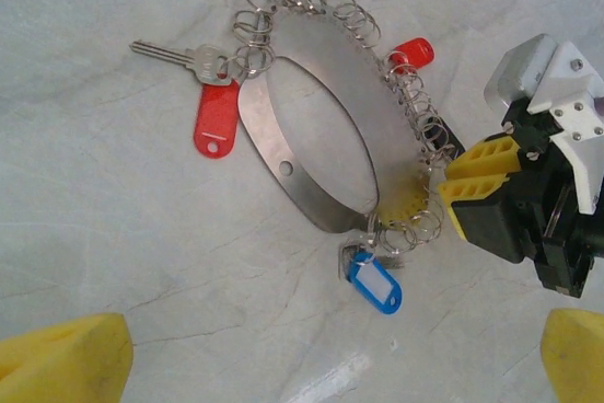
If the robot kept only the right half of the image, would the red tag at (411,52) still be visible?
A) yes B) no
A
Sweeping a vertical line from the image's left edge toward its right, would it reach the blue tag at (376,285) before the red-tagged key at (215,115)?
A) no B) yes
A
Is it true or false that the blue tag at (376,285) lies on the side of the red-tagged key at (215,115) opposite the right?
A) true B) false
B
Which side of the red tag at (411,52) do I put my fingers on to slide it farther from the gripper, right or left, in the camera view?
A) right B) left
B
